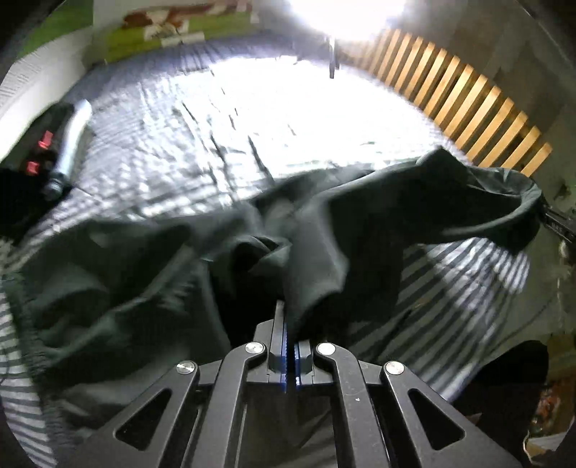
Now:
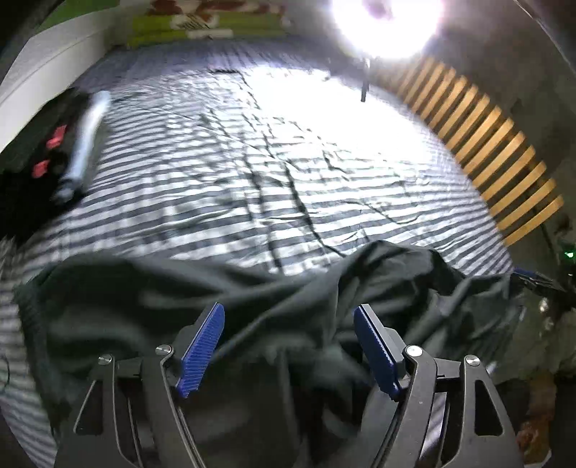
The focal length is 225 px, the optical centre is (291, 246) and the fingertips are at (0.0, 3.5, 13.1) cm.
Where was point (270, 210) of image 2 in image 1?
[234, 176]
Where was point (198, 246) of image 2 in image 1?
[168, 214]
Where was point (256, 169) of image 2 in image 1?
[222, 144]
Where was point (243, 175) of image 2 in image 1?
[209, 151]
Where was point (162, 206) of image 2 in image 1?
[138, 186]
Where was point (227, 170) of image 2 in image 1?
[195, 149]
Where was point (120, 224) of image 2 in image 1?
[102, 206]
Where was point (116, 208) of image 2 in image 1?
[99, 195]
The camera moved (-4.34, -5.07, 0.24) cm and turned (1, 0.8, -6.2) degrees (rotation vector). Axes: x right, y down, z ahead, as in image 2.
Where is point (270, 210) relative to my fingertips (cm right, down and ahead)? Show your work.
Match in image 1: (234, 176)
Lens distortion: too large to triangulate
Depth by eye ~ 28.1 cm
Right of the camera = (x - centre x) * depth / focal length = (270 - 291) * 28.1 / 225 = -2.6 cm
Down from the camera = (y - centre y) * depth / focal length = (210 - 246) * 28.1 / 225 = -4.5 cm
From the fingertips = (right, down, depth) - fingertips = (-2.6, -4.5, 28.1) - (0.0, 3.5, 13.1) = (-2.6, -8.0, 15.0) cm
Between the fingers? no
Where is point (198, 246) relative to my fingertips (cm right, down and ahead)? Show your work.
Match in image 1: (168, 214)
Lens distortion: too large to triangulate
Depth by eye ~ 23.6 cm
Right of the camera ~ -10.4 cm
Down from the camera ~ 0.0 cm
From the fingertips = (right, down, depth) - fingertips = (-10.4, 0.0, 23.6) - (0.0, 3.5, 13.1) = (-10.4, -3.5, 10.5) cm
Between the fingers? no
